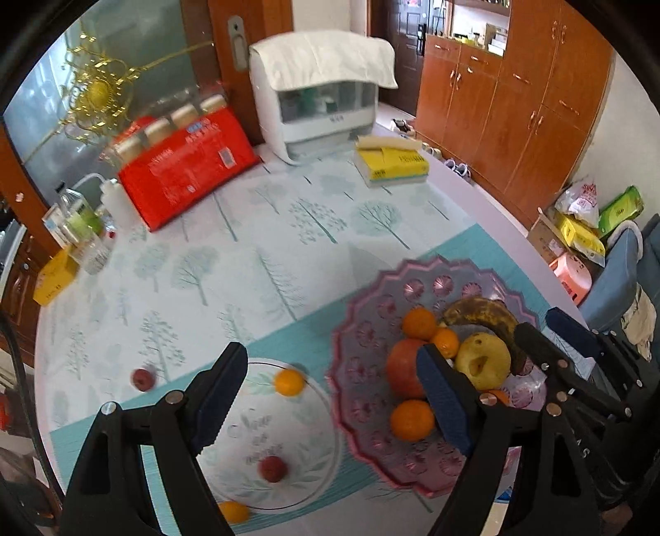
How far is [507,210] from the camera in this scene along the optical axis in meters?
1.492

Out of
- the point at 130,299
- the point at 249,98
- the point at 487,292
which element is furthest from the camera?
the point at 249,98

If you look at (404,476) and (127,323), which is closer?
(404,476)

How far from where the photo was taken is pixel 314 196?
461mm

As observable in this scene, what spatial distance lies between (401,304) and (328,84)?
44.0 cm

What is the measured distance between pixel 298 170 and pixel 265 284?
0.287 meters

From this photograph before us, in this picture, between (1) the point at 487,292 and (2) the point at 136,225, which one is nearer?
(1) the point at 487,292

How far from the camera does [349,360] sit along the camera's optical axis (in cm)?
24.7

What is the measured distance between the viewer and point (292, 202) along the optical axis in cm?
45.4

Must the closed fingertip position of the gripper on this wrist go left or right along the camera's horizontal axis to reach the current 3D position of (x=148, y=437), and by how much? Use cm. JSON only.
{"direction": "left", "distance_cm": 6.0}

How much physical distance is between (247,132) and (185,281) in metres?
0.414

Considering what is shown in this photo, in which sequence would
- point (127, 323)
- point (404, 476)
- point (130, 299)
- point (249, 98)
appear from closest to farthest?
point (404, 476) < point (127, 323) < point (130, 299) < point (249, 98)

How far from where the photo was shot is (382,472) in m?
0.172

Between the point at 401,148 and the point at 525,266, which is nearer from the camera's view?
the point at 525,266

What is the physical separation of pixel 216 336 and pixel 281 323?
9.4 centimetres

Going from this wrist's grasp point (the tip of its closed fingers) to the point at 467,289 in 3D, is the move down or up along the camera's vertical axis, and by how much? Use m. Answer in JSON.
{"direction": "up", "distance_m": 0.022}

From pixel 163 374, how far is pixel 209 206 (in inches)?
13.18

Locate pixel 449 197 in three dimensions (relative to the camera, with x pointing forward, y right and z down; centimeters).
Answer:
(45.7, 24.7, -16.7)

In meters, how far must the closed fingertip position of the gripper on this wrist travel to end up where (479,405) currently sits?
0.082

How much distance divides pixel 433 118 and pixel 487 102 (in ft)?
1.878

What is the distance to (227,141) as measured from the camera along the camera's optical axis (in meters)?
0.442

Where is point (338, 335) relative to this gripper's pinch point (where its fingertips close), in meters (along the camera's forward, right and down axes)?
(0.114, 0.010, 0.019)

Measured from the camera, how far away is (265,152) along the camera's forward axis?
565mm

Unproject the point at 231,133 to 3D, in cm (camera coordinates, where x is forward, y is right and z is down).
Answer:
(44.0, -20.2, -30.7)

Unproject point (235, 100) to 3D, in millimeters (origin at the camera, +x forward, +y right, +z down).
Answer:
(465, -222, -427)

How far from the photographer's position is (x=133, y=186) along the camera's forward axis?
13.88 inches

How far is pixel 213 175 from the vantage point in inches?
17.82
